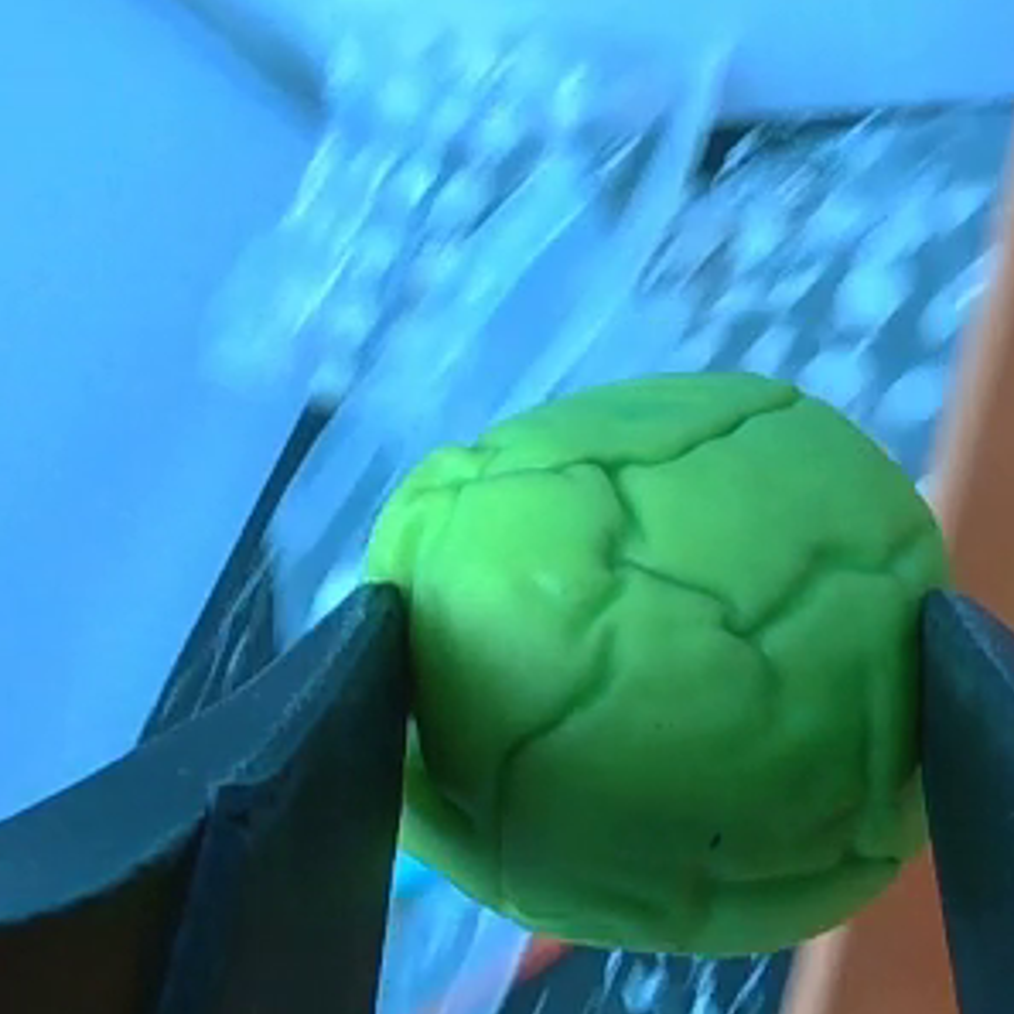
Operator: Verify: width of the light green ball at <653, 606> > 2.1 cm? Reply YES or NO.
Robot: YES.
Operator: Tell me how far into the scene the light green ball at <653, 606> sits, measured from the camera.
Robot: 4.9 in.
